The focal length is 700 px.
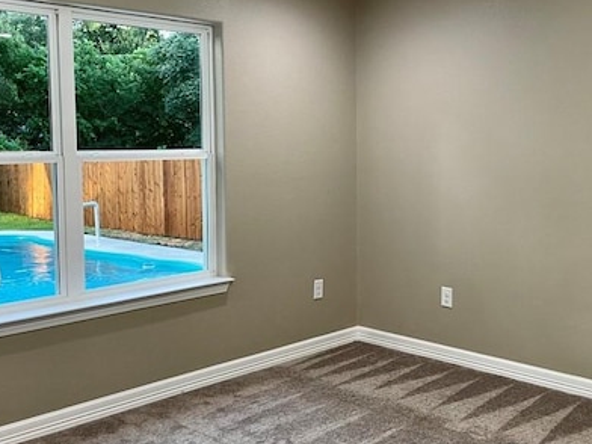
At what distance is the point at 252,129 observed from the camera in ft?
13.4

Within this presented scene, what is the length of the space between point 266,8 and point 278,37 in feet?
0.60

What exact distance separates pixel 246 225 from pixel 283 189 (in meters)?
0.34

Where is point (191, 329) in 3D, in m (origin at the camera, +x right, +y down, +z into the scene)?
(-0.58, 0.59, 3.93)

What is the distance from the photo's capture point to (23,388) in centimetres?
332

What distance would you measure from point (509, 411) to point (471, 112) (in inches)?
65.9

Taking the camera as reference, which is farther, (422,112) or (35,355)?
(422,112)

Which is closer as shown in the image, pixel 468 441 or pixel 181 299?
pixel 468 441

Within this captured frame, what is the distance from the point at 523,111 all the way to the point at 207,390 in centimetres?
232

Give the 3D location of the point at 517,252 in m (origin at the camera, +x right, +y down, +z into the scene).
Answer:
(1.25, 0.17, 3.87)

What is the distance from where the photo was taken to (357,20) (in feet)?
14.9

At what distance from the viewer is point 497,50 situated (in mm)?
3829

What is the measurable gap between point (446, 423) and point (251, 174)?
1766mm

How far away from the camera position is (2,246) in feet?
11.0

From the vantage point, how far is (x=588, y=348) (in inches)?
143

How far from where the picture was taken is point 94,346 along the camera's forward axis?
3.55 meters

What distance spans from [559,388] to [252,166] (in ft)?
6.93

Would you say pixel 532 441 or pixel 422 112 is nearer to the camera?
pixel 532 441

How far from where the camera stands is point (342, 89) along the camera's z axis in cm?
454

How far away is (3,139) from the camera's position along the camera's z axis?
10.8 feet

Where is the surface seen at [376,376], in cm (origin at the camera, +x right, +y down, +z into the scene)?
(47, 88, 401)
